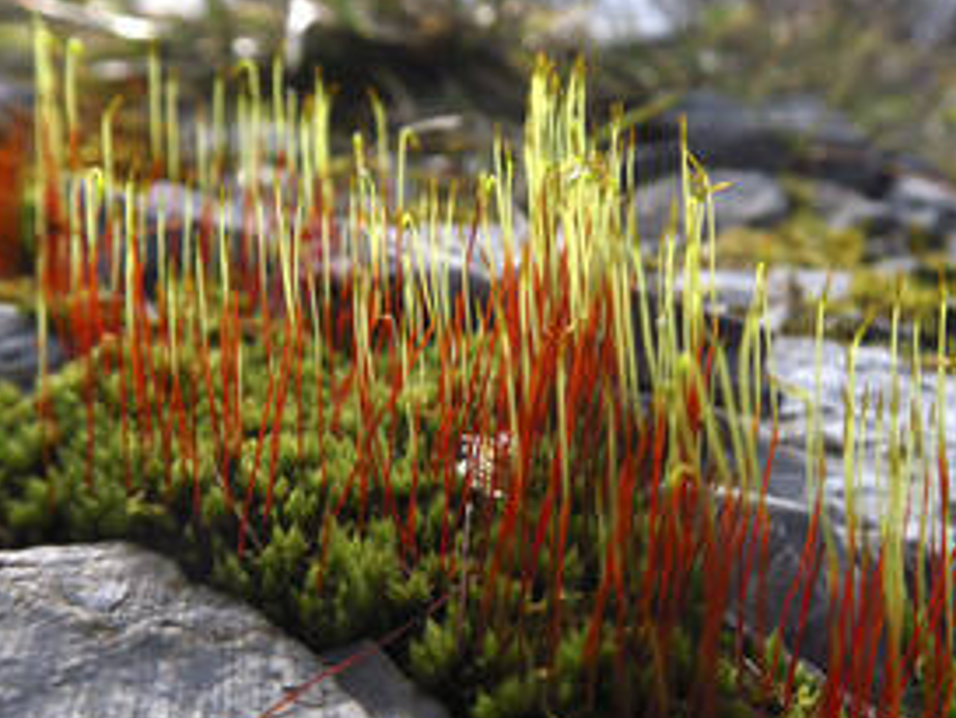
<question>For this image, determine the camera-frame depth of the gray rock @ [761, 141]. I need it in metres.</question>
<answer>0.208 m</answer>
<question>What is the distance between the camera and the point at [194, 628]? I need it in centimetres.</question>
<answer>9.5 cm</answer>
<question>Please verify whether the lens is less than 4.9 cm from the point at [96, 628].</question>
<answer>no</answer>
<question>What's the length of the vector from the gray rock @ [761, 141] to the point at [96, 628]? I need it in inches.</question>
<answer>5.8 in</answer>
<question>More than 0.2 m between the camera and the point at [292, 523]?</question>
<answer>no</answer>
